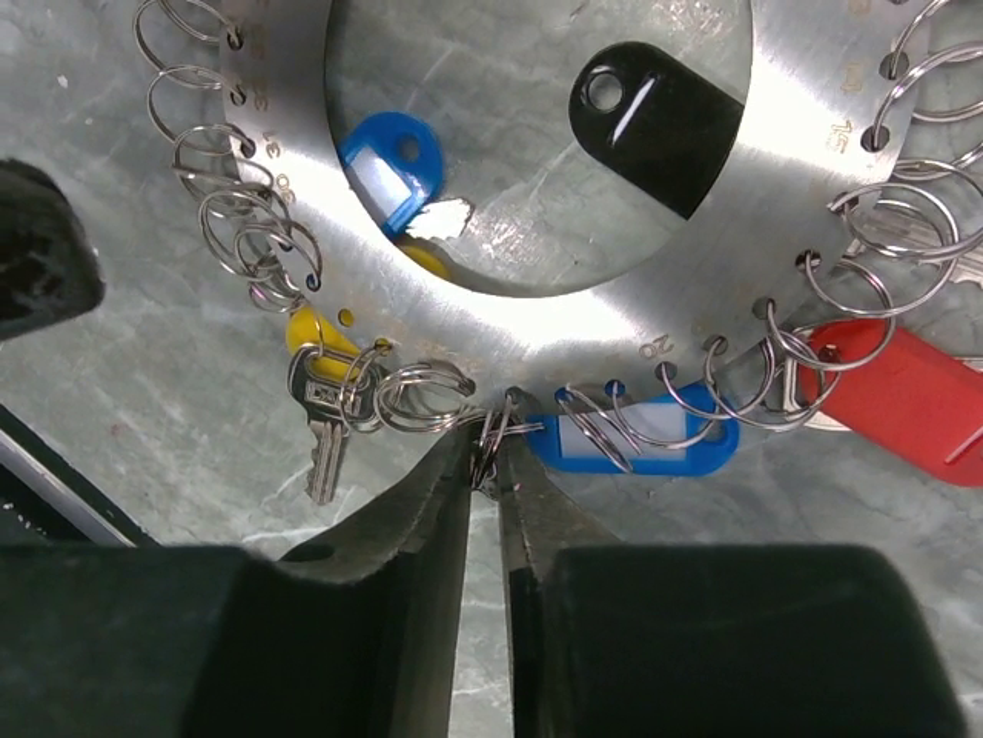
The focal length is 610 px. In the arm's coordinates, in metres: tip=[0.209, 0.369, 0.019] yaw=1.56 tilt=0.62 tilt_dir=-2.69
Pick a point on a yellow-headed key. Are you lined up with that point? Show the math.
Yellow-headed key: pixel (315, 335)
Going straight down, the gripper lands at: (481, 440)
Offset right in the image: about -0.043 m
Offset up in the image: about 0.025 m
Image right, in the arm's axes = (cos(yaw), sin(yaw)) = (cos(1.56), sin(1.56)) = (0.011, 1.000)
Image up, in the arm's axes = (-sin(yaw), cos(yaw)) = (-1.000, 0.011)
Move = offset right * image right + offset up * image up = -0.043 * (0.011, 1.000) + 0.025 * (-1.000, 0.011) = (-0.025, -0.043) m
New position = tip + move = (0.209, 0.369) + (-0.025, -0.043) = (0.184, 0.326) m
Distance to move = sqrt((-0.025)^2 + (-0.043)^2) = 0.050 m
Lined up (within 0.02 m)? 0.050 >= 0.02, so no
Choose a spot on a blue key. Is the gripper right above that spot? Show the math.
Blue key: pixel (699, 438)
Going straight down, the gripper lands at: (481, 440)
Offset right in the image: about 0.051 m
Offset up in the image: about 0.007 m
Image right, in the arm's axes = (cos(yaw), sin(yaw)) = (cos(1.56), sin(1.56)) = (0.011, 1.000)
Image up, in the arm's axes = (-sin(yaw), cos(yaw)) = (-1.000, 0.011)
Move = offset right * image right + offset up * image up = 0.051 * (0.011, 1.000) + 0.007 * (-1.000, 0.011) = (-0.006, 0.051) m
New position = tip + move = (0.209, 0.369) + (-0.006, 0.051) = (0.203, 0.420) m
Distance to move = sqrt((-0.006)^2 + 0.051^2) = 0.051 m
Lined up (within 0.02 m)? 0.051 >= 0.02, so no
